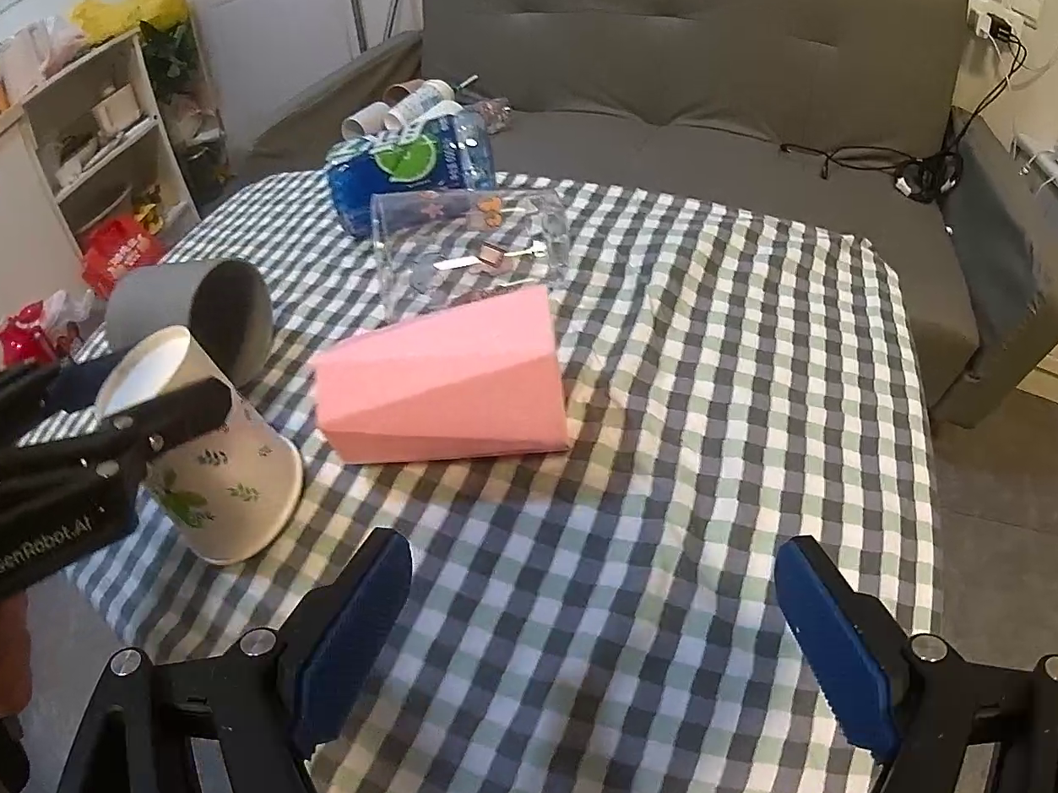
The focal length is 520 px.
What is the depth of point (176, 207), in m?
1.29
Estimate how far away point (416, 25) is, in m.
1.01
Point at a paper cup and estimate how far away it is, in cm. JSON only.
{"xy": [231, 489], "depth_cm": 15.8}
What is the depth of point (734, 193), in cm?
74.3
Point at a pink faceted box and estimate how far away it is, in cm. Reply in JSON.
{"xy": [461, 382], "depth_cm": 17.3}
